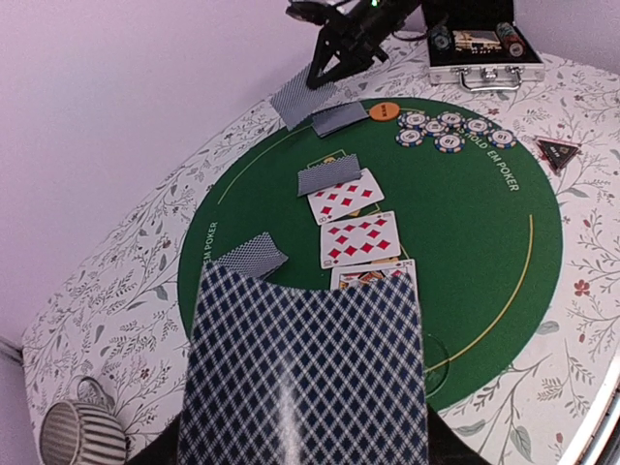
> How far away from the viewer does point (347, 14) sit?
About 329 mm
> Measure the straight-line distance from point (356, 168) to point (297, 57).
About 406 mm
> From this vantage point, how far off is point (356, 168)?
About 419 mm
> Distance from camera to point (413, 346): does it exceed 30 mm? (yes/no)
Yes
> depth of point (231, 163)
About 545 mm
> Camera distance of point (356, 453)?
About 58 mm
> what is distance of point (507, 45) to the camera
About 465 mm
